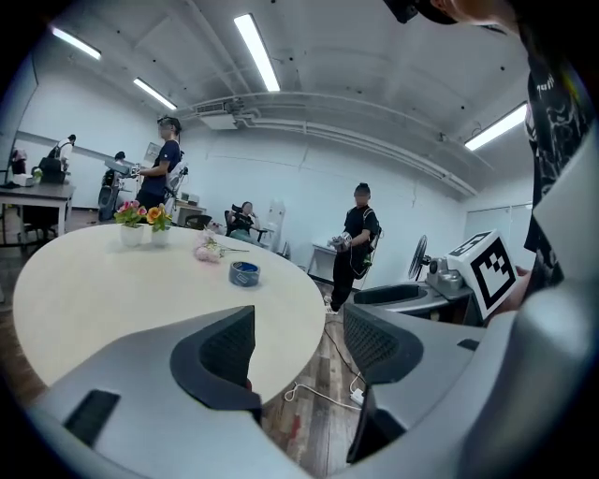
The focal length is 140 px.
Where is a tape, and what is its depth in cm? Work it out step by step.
Location: (244, 274)
Endpoints: (229, 272), (258, 276)
Apparent size = sqrt((258 - 229)**2 + (276 - 272)**2) = 29 px
Real size ~ 8.4 cm
Distance from the camera = focal length * real size / apparent size = 140 * 8.4 / 29 = 40.6 cm
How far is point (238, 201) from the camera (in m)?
3.087
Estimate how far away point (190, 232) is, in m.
0.723
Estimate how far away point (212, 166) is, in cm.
320.2
